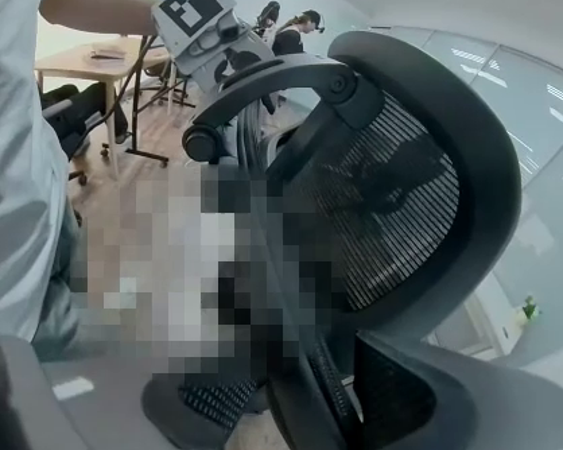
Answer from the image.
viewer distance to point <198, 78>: 235 millimetres.
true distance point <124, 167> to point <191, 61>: 1521 millimetres.
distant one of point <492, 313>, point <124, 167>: Point <124, 167>.
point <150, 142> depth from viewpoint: 1624 millimetres.
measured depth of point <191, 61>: 221 millimetres.
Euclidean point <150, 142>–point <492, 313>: 2656 millimetres.
